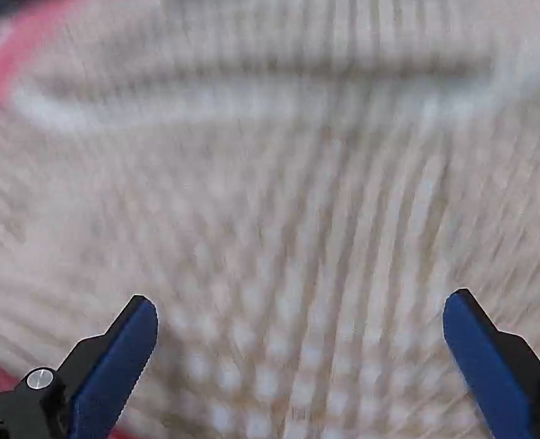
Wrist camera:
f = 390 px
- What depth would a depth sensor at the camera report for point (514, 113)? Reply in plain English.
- 13 cm.
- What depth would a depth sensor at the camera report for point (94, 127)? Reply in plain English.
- 21 cm.
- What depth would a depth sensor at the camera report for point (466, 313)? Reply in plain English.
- 9 cm.
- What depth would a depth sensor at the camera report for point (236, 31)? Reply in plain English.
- 21 cm.
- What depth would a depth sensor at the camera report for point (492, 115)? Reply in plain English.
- 14 cm.
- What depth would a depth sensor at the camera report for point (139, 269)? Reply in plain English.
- 15 cm.
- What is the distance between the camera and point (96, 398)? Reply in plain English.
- It's roughly 8 cm from the lens.
